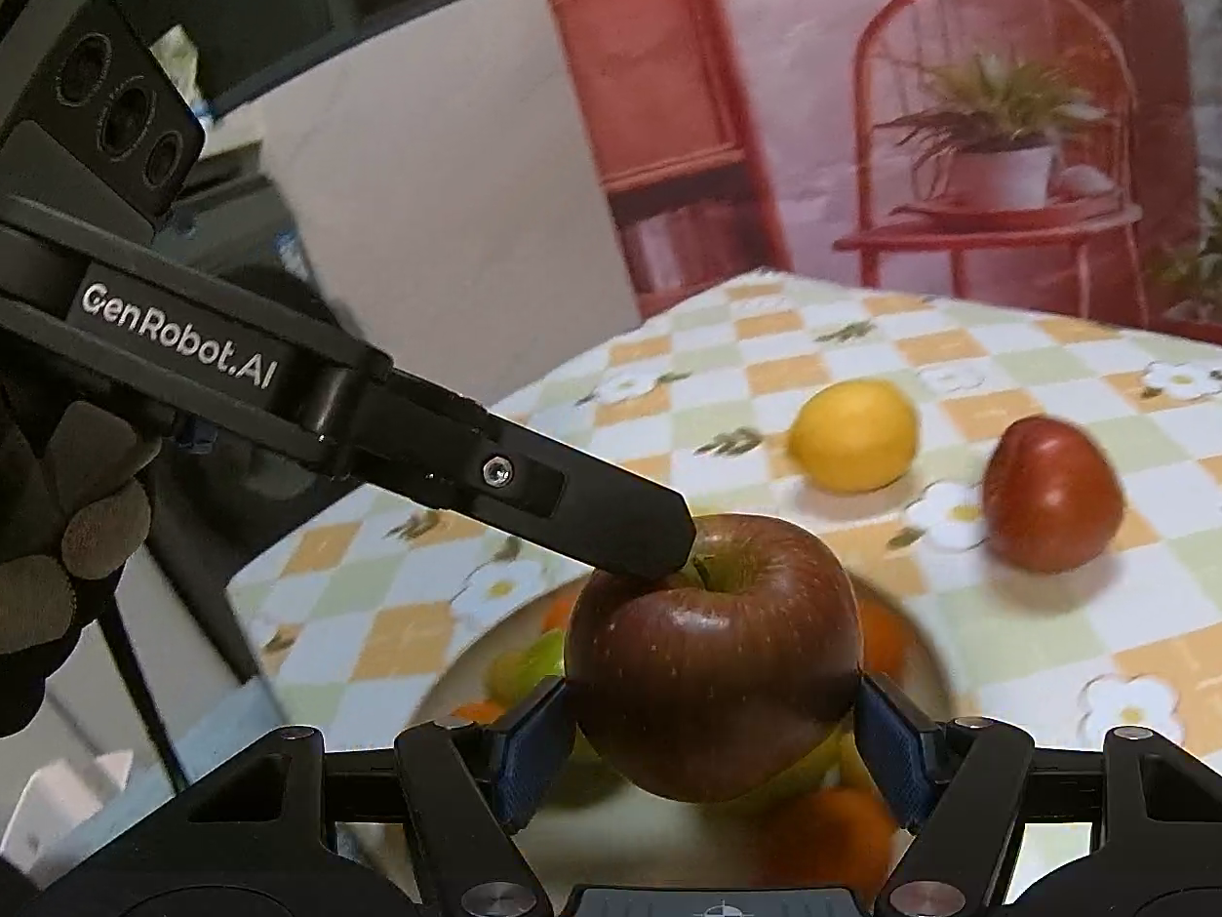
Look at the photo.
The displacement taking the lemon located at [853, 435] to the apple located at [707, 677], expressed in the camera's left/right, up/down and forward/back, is 6.5 cm to the left, 6.4 cm down and 21.5 cm back.
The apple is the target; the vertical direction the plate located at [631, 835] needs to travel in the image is up.
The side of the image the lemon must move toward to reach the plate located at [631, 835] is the left.
